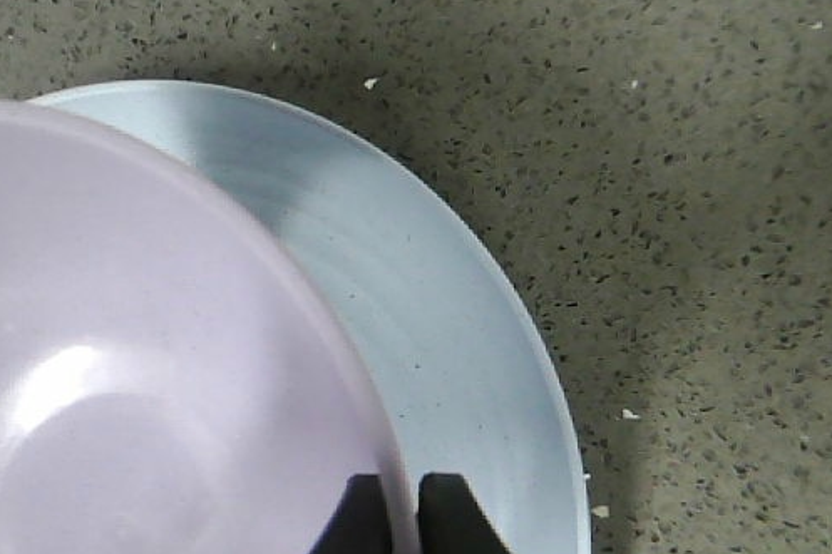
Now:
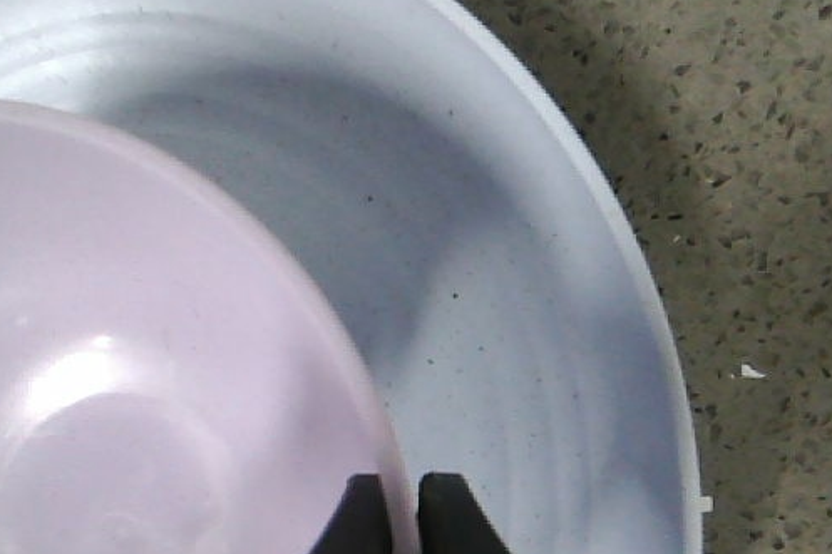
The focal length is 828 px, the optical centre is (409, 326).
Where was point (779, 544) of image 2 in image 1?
[655, 538]
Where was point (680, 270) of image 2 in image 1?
[577, 343]
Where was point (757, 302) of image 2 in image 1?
[631, 364]
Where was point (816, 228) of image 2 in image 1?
[669, 311]
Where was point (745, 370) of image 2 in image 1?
[626, 413]
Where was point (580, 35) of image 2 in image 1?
[498, 175]
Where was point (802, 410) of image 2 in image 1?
[666, 441]
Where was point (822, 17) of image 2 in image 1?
[667, 162]
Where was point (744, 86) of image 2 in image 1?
[615, 211]
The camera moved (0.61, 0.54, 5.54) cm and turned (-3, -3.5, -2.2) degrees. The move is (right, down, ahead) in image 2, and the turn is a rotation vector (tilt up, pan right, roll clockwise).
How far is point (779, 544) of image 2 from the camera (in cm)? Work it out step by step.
In image 1: (655, 538)
Lens distortion: small
With the camera's turn undone = (655, 538) rotated by (3, 3.5, 2.2) degrees = (700, 506)
Parallax in x = 700 − 779 = -79 px
Pixels from centre = 700 − 409 = 291 px
Depth = (focal length × move right − pixels from centre × move ahead) / parallax = (828 × 0.61 − 291 × 5.54) / (-79) = (505.08 − 1612.14) / (-79) = -1107.06 / (-79) = 14.0 cm
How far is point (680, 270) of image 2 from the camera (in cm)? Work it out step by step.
In image 1: (577, 343)
Lens distortion: small
With the camera's turn undone = (577, 343) rotated by (3, 3.5, 2.2) degrees = (630, 307)
Parallax in x = 630 − 680 = -50 px
Pixels from centre = 630 − 409 = 221 px
Depth = (focal length × move right − pixels from centre × move ahead) / parallax = (828 × 0.61 − 221 × 5.54) / (-50) = (505.08 − 1224.34) / (-50) = -719.26 / (-50) = 14.4 cm
